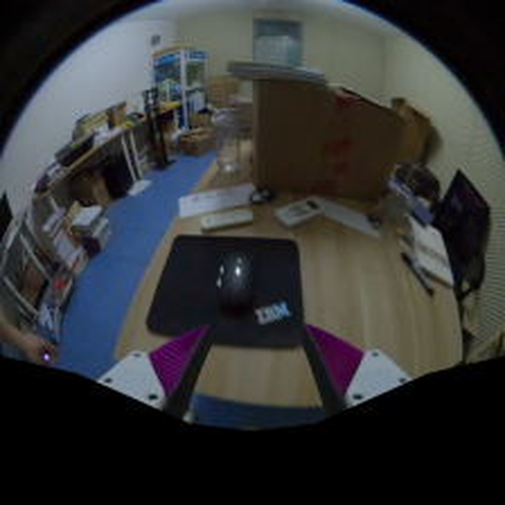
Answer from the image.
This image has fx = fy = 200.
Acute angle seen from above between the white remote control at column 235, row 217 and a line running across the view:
15°
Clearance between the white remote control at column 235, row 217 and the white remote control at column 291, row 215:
5.3 cm
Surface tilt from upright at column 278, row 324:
90°
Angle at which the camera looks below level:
50°
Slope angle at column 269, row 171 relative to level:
89°
